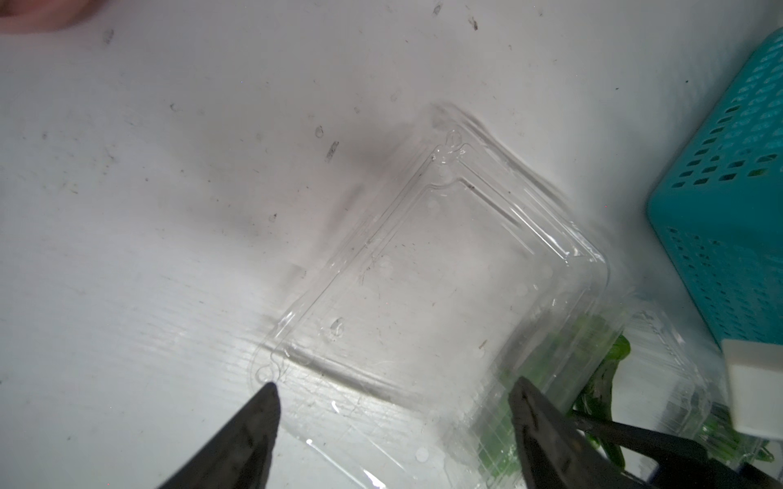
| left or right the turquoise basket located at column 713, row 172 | right |
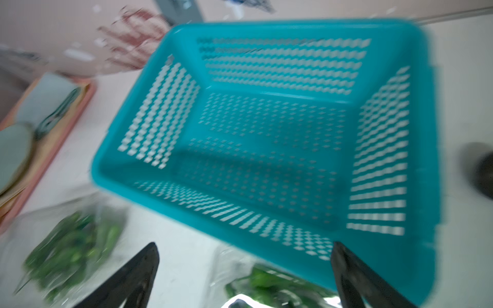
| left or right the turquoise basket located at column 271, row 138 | right |
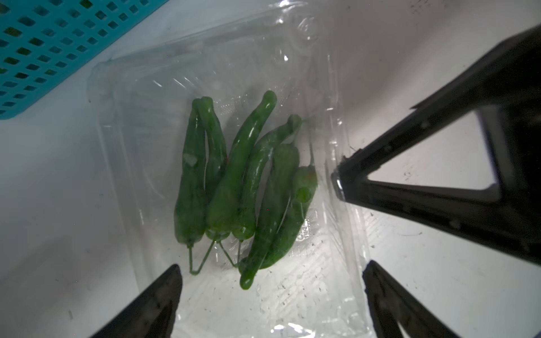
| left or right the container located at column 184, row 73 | left |
